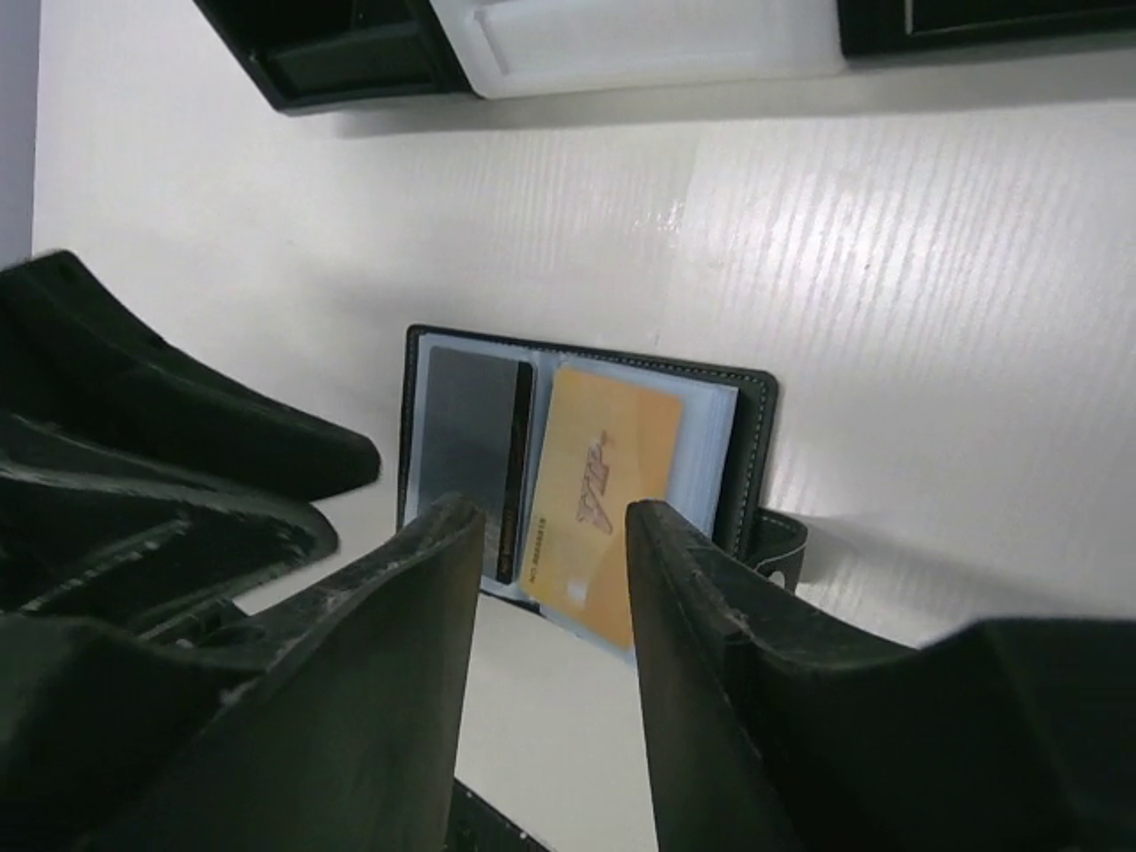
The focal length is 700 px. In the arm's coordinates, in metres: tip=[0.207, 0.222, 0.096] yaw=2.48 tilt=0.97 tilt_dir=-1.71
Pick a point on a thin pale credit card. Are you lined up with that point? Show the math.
Thin pale credit card: pixel (613, 430)
Going straight down, the gripper lands at: (714, 466)
Gap right in the picture ≈ -0.037 m
Gap up in the picture ≈ 0.009 m
Picture right, in the arm's axes = (cos(yaw), sin(yaw)) = (cos(2.48), sin(2.48)) = (-0.789, 0.614)
Picture up, in the arm's axes = (-sin(yaw), cos(yaw)) = (-0.614, -0.789)
Move = gap right × picture right + gap up × picture up = -0.037 × (-0.789, 0.614) + 0.009 × (-0.614, -0.789) = (0.024, -0.030) m
New position = tip + move = (0.207, 0.222) + (0.024, -0.030) = (0.231, 0.192) m
Length of the move = √(0.024² + (-0.030)²) = 0.038 m
Lined up (within 0.02 m)? 0.038 ≥ 0.02, so no
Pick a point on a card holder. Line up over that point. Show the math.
Card holder: pixel (758, 536)
Going straight down, the gripper lands at: (714, 466)
Gap right in the picture ≈ 0.012 m
Gap up in the picture ≈ -0.022 m
Picture right, in the arm's axes = (cos(yaw), sin(yaw)) = (cos(2.48), sin(2.48)) = (-0.789, 0.614)
Picture up, in the arm's axes = (-sin(yaw), cos(yaw)) = (-0.614, -0.789)
Move = gap right × picture right + gap up × picture up = 0.012 × (-0.789, 0.614) + (-0.022) × (-0.614, -0.789) = (0.004, 0.025) m
New position = tip + move = (0.207, 0.222) + (0.004, 0.025) = (0.211, 0.247) m
Length of the move = √(0.004² + 0.025²) = 0.025 m
Lined up already (within 0.02 m)? 0.025 ≥ 0.02, so no
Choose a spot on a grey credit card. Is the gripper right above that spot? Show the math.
Grey credit card: pixel (480, 394)
Going straight down, the gripper lands at: (714, 466)
Gap right in the picture ≈ -0.098 m
Gap up in the picture ≈ 0.020 m
Picture right, in the arm's axes = (cos(yaw), sin(yaw)) = (cos(2.48), sin(2.48)) = (-0.789, 0.614)
Picture up, in the arm's axes = (-sin(yaw), cos(yaw)) = (-0.614, -0.789)
Move = gap right × picture right + gap up × picture up = -0.098 × (-0.789, 0.614) + 0.020 × (-0.614, -0.789) = (0.065, -0.076) m
New position = tip + move = (0.207, 0.222) + (0.065, -0.076) = (0.272, 0.146) m
Length of the move = √(0.065² + (-0.076)²) = 0.100 m
Lined up (within 0.02 m)? 0.100 ≥ 0.02, so no
